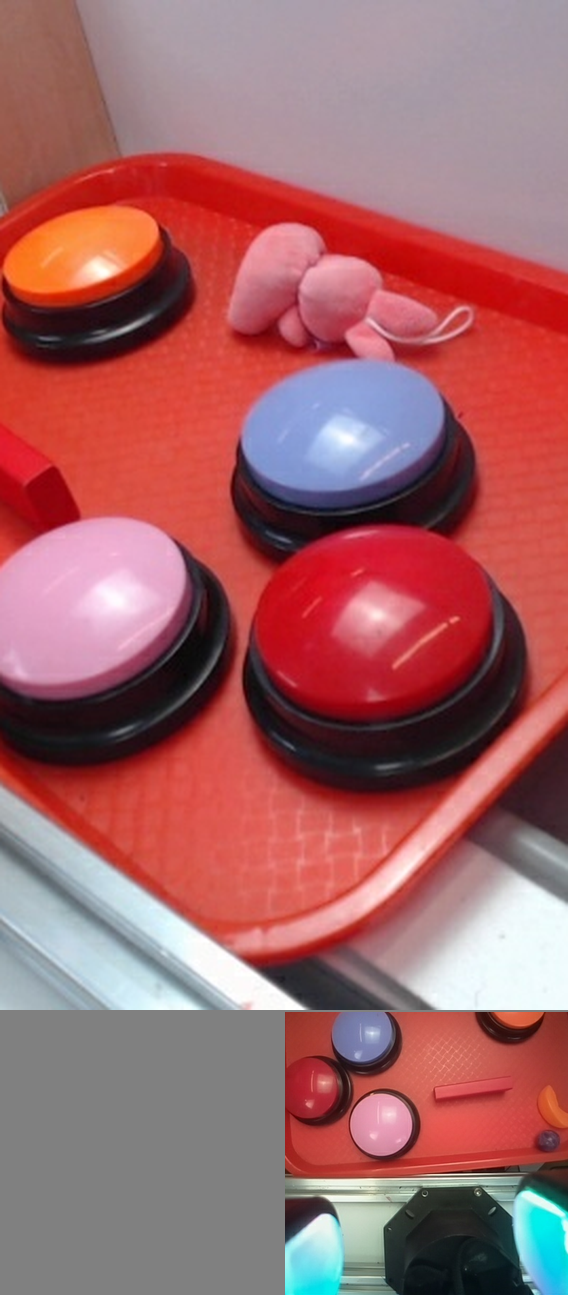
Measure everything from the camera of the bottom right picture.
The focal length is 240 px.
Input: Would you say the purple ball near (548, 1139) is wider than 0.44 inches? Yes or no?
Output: Yes.
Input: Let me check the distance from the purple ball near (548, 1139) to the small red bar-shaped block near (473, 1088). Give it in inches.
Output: 4.4 inches.
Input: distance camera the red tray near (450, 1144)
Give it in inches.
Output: 11.7 inches.
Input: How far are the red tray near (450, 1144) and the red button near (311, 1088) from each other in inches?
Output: 6.9 inches.
